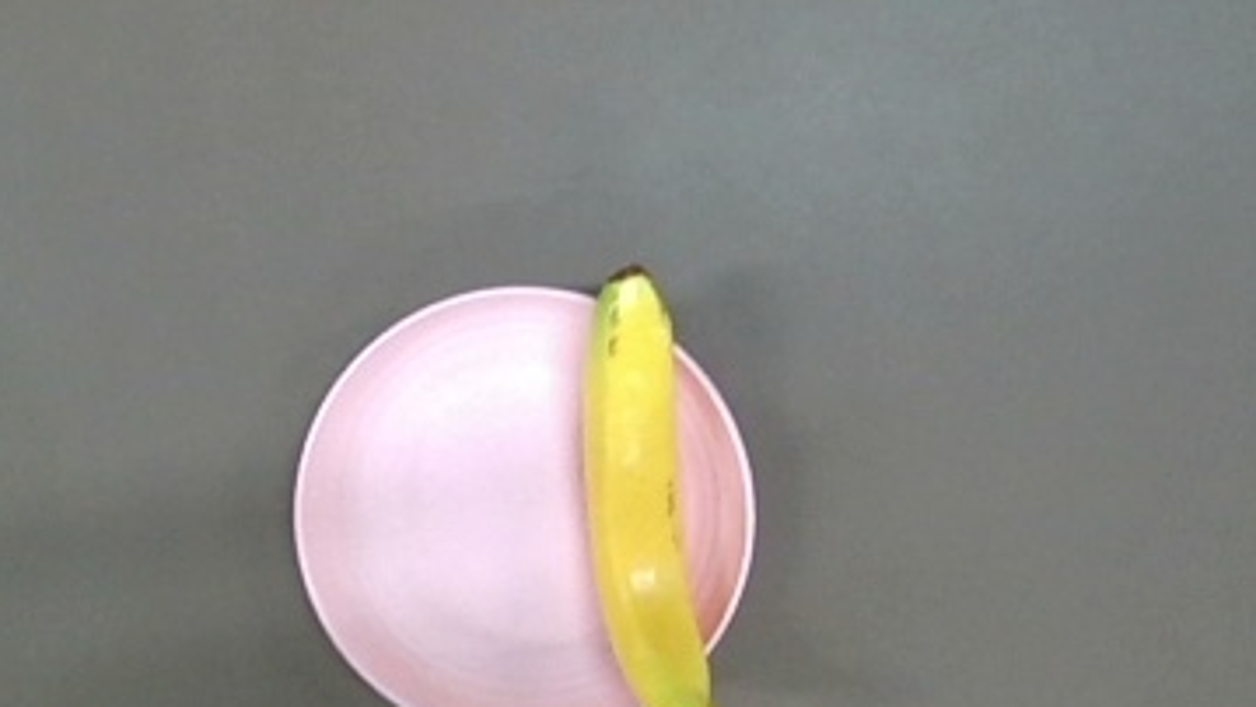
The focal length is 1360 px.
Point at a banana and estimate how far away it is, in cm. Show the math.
Position in the image: (655, 638)
Endpoints: (588, 530), (675, 517)
Size in the image = sqrt((675 - 588)**2 + (530 - 517)**2) = 88 px
Real size ~ 3.5 cm
Distance = focal length * real size / size in the image = 1360 * 3.5 / 88 = 54.1 cm
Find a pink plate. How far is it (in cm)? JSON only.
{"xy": [439, 488], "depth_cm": 59.8}
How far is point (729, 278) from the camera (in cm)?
59.7
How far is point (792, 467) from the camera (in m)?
0.600
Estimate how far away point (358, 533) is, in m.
0.593
